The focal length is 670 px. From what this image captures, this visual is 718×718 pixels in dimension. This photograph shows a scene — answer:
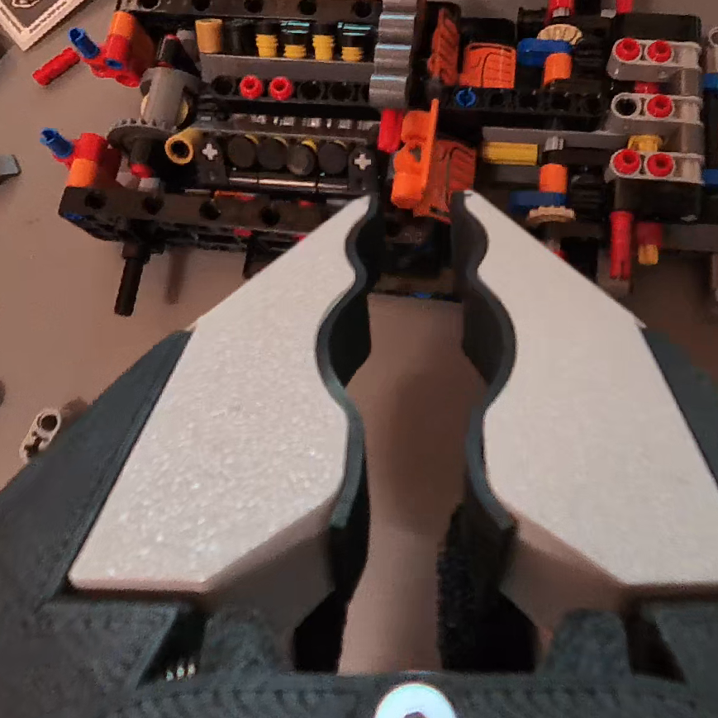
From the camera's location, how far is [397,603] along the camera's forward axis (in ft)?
0.601

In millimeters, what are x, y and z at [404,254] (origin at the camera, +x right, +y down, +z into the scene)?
(12, -28, 164)

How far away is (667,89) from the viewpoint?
15.8 centimetres

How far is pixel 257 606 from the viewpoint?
0.235 feet

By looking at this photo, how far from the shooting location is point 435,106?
0.501 feet

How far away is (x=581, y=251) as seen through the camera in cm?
17.5

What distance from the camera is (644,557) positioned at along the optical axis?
0.066 meters

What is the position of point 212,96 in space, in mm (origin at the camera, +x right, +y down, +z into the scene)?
(-40, -75, 182)

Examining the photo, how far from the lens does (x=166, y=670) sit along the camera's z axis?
6.5 centimetres

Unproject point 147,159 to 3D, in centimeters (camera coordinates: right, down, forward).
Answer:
(-5.5, -5.5, 17.9)

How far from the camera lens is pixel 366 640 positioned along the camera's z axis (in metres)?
0.184

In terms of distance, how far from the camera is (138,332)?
204 millimetres
